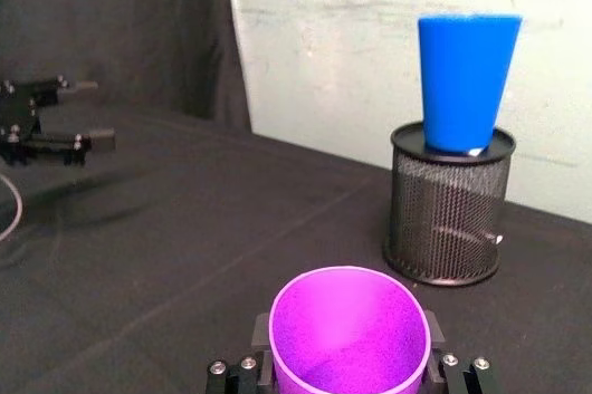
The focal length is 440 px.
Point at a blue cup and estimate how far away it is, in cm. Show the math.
Pixel: (466, 50)
Opposite edges: (469, 16), (472, 151)
Size in pixels = sqrt((472 - 469)^2 + (151 - 16)^2) = 135 px
True size: about 8.5 cm
Depth = focal length * true size / size in pixels = 440 * 8.5 / 135 = 27.7 cm
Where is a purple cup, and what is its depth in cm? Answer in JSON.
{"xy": [350, 333], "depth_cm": 17.0}
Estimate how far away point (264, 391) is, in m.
0.14
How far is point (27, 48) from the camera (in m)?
0.73
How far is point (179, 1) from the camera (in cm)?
89.0
